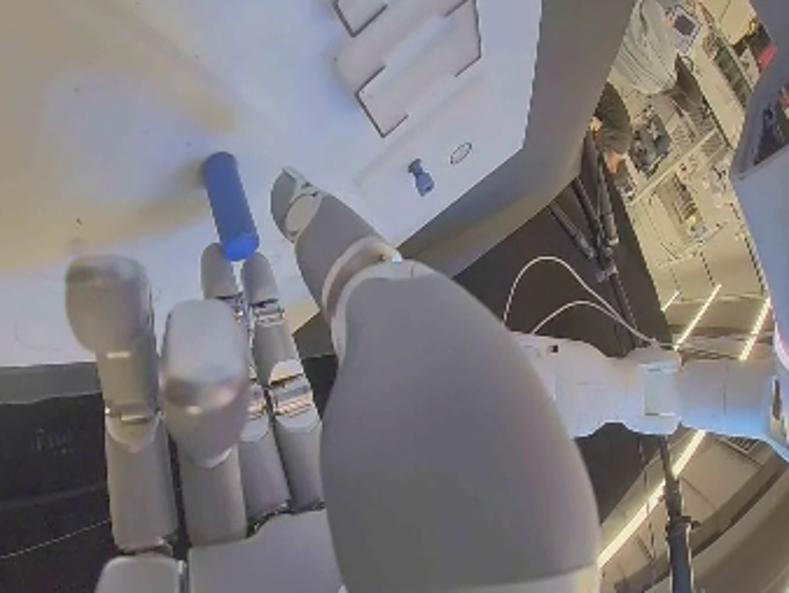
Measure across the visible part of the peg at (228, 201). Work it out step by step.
Actual span ≈ 4.6 cm
Opposite edges: (215, 152), (244, 261)
Span in the image = √((244 - 215)² + (261 - 152)²) = 113 px
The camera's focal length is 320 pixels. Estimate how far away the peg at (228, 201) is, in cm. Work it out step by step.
Distance = focal length · actual span / span in the image = 320 · 4.6 / 113 = 13.0 cm
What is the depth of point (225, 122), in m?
0.126
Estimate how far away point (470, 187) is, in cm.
32.7
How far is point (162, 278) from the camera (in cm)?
18.8
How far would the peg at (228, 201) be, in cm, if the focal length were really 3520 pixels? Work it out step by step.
Distance = focal length · actual span / span in the image = 3520 · 4.6 / 113 = 143.3 cm
